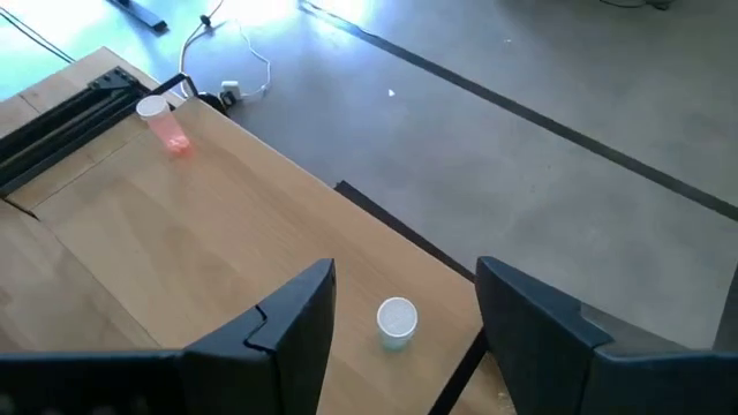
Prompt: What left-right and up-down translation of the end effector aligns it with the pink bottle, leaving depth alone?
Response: Left: 21.7 centimeters / up: 2.2 centimeters.

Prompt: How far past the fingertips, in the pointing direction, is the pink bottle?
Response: 25.5 centimeters.

